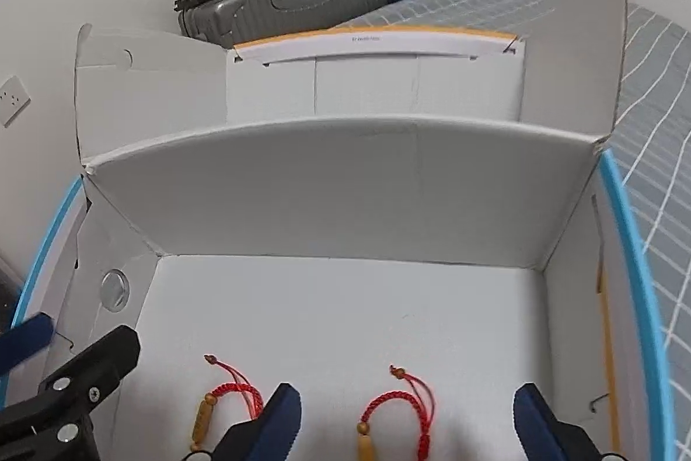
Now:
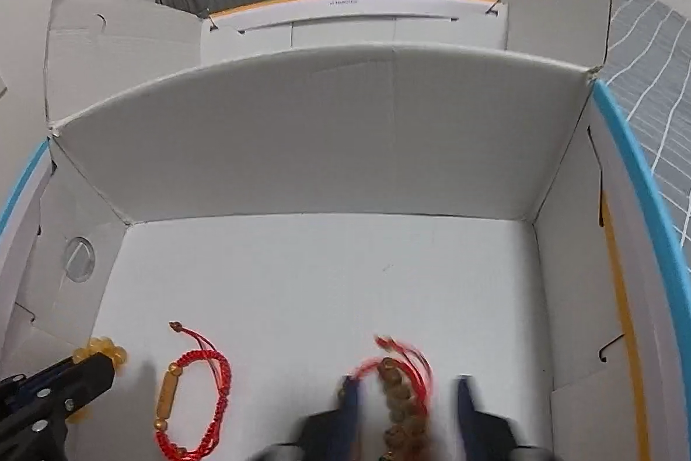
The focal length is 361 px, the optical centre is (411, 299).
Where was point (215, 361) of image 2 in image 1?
[249, 394]
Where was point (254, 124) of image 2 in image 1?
[285, 180]
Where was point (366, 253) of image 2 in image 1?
[387, 299]
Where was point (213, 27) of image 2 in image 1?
[238, 58]
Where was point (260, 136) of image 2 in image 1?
[291, 191]
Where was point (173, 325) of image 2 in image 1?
[207, 358]
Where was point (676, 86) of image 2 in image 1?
[690, 115]
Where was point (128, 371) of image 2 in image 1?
[162, 395]
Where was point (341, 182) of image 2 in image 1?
[365, 232]
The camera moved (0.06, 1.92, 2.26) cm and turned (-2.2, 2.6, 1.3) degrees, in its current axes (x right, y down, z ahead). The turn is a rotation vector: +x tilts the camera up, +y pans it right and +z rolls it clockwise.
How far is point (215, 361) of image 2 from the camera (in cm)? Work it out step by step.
Same point in image 1: (249, 394)
Lens distortion: too large to triangulate
Estimated depth: about 18.9 cm
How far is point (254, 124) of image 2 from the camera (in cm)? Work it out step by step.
Same point in image 1: (285, 180)
Lens distortion: too large to triangulate
Estimated depth: about 16.2 cm
